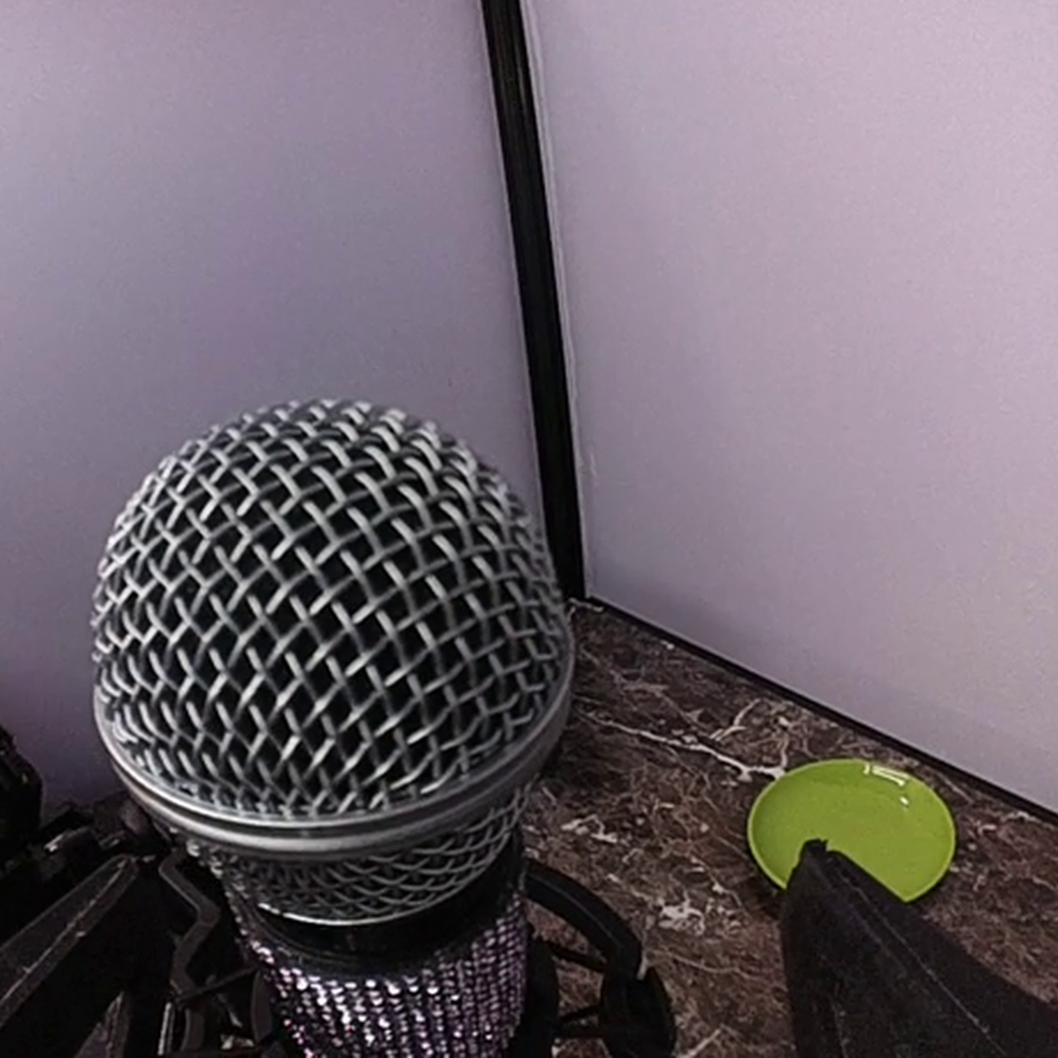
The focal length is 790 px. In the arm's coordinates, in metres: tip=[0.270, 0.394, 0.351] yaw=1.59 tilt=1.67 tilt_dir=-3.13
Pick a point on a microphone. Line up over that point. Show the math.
Microphone: at (334, 645)
Spot straight below the gripper: (476, 907)
Gap right in the image ~ -0.006 m
Gap up in the image ~ -0.016 m (as if seen from straight overhead; perspective puts the point's pixel above the landing spot)
Image right, in the arm's axes = (cos(yaw), sin(yaw)) = (cos(1.59), sin(1.59)) = (-0.019, 1.000)
Image up, in the arm's axes = (-sin(yaw), cos(yaw)) = (-1.000, -0.019)
Move = gap right * image right + gap up * image up = -0.006 * (-0.019, 1.000) + (-0.016) * (-1.000, -0.019) = (0.016, -0.006) m
Target = tip + move = (0.270, 0.394) + (0.016, -0.006) = (0.286, 0.388) m
Length of the move = sqrt(0.016**2 + (-0.006)**2) = 0.017 m
Lined up already (within 0.02 m)? 0.017 < 0.02, so yes
